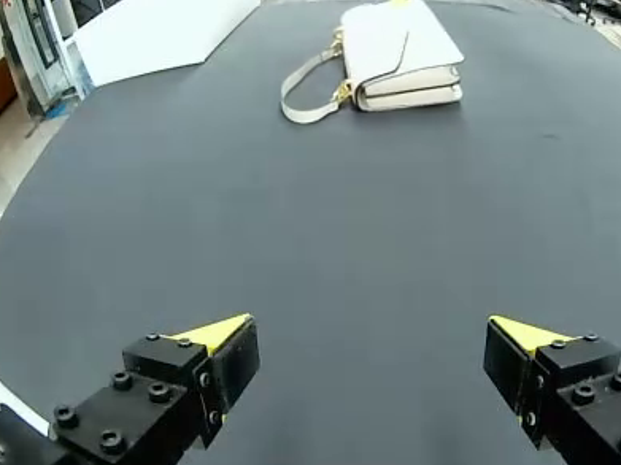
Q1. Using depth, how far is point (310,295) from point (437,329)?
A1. 100 millimeters

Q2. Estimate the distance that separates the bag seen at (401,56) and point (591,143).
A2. 282 millimeters

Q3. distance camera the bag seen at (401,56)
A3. 363 millimeters

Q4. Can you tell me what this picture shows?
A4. Two black and yellow gripper jaws are spread open above a dark grey surface, with a white handbag with a short strap and gold-coloured hardware lying at the far side and a plain white panel at the upper left.

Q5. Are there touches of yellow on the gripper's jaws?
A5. Yes, both jaws have yellow parts near their tips.

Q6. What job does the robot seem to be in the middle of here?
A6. The gripper is open over a table and not holding anything, so it may be about to reach for something, though the exact task isn't clear.

